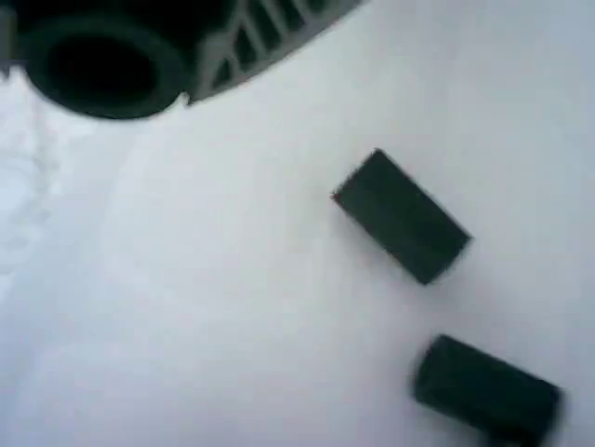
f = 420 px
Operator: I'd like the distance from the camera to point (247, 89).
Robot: 9.5 inches
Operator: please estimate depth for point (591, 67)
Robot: 9.3 inches
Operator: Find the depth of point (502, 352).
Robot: 10.5 inches
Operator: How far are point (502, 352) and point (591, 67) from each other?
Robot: 6.9 inches
